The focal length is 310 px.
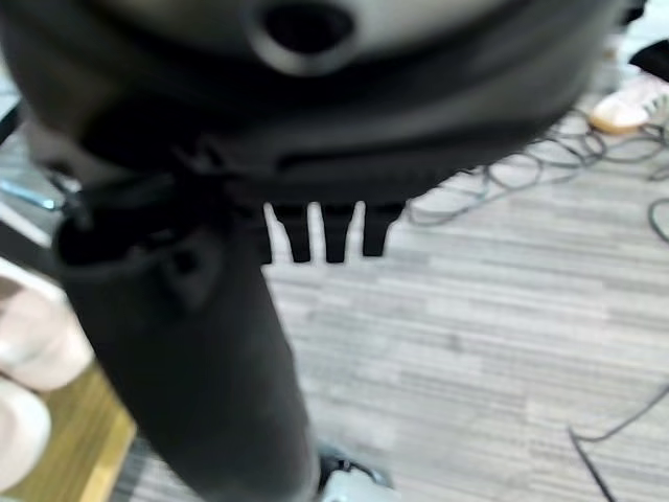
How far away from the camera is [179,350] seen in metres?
0.068

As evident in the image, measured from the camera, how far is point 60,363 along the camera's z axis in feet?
0.968

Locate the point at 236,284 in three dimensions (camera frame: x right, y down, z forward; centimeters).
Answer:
(-2.3, 0.6, 7.2)

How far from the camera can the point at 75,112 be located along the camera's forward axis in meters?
0.053

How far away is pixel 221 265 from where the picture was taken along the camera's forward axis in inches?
2.74

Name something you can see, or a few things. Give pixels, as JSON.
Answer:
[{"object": "grey striped floor", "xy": [471, 313]}]

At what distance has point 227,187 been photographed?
64mm

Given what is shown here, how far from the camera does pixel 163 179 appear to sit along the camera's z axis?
6.3 centimetres

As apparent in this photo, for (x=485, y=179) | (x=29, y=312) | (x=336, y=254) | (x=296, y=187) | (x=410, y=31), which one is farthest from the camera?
(x=485, y=179)

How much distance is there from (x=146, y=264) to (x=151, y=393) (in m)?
0.031

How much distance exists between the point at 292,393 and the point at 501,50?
90mm

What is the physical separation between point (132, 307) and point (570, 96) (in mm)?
91

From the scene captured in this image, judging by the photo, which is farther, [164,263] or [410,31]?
[164,263]

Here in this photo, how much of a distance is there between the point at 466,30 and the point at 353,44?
16 millimetres

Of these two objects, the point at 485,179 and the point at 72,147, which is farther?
the point at 485,179

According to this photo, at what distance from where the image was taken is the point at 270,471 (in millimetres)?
92

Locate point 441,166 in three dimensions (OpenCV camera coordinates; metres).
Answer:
(0.020, -0.018, 0.060)

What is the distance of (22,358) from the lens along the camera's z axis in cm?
29.9
